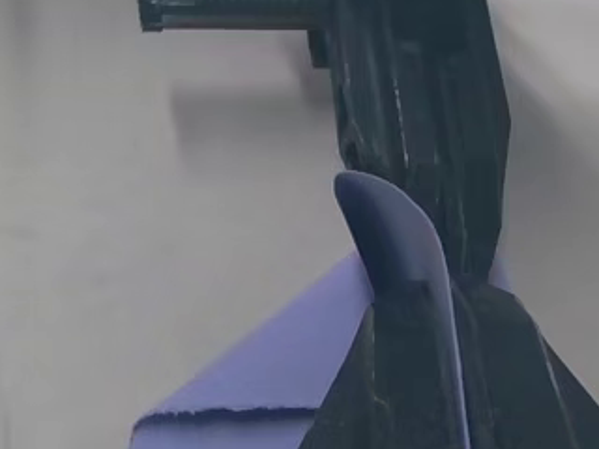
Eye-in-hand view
Depth of point <105, 68> from the viewer? Round it. The camera is 20 cm from point <105, 68>.
Could you tell me how far apart point <450, 8> and point <66, 315> really are? Round it. Roughly 10 cm in a straight line.
Is point <98, 32> in front of point <66, 315>, as seen from the camera? (yes/no) No.
Distance of point <152, 429> from the lens? Round it. 12 cm from the camera.
distance from camera to point <15, 195>? Round it. Looks like 17 cm.
From this vantage point, how far off is point <233, 275>? Round it. Its depth is about 15 cm.
